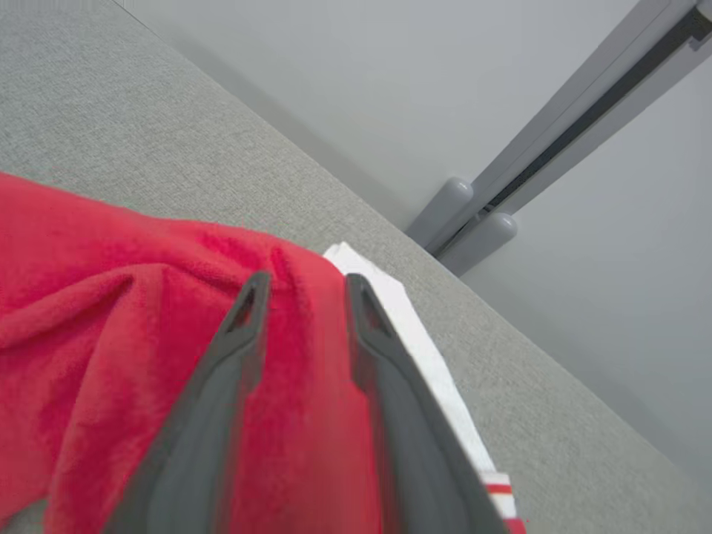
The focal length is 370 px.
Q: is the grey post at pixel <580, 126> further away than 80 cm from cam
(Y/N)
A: N.
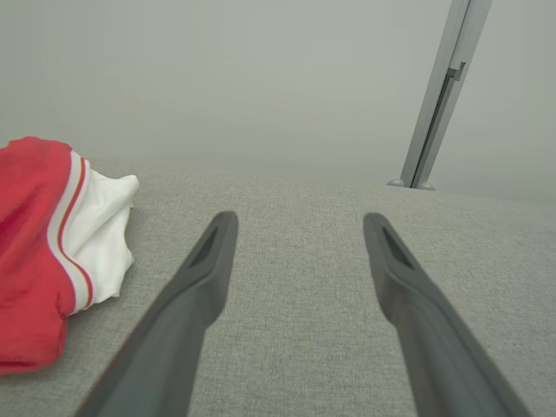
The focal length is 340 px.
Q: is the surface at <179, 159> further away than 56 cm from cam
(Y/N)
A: Y.
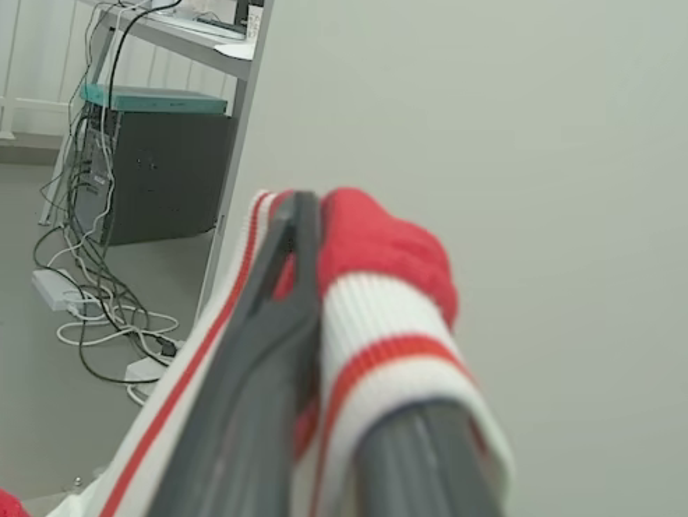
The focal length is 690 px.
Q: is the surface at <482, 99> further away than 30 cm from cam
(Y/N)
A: Y.
